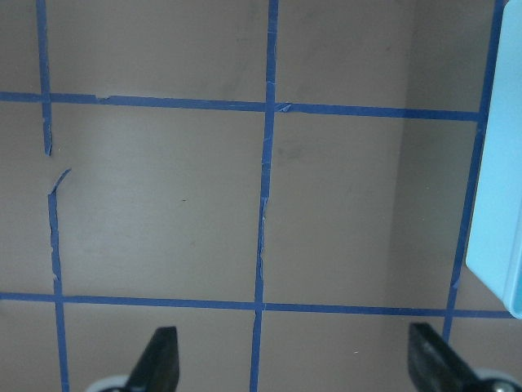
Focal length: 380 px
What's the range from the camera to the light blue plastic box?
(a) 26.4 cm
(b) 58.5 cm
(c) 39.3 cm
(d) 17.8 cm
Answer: c
